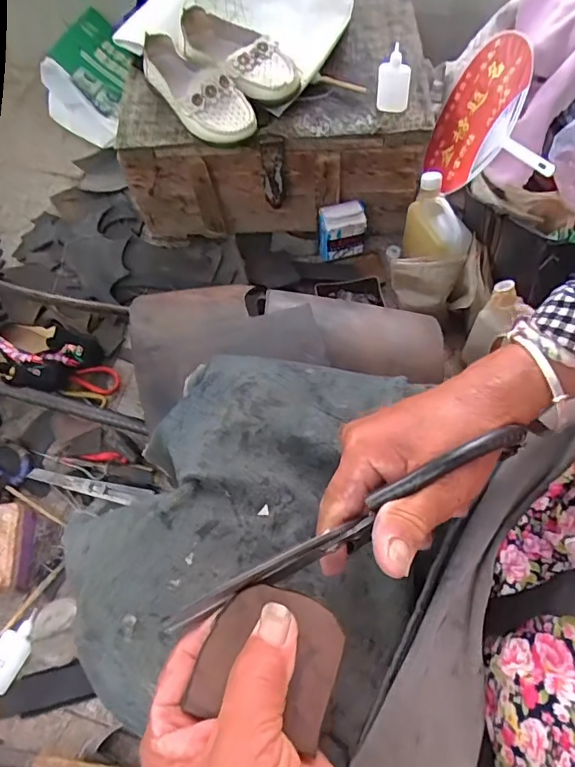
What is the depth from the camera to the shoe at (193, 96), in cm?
77.1
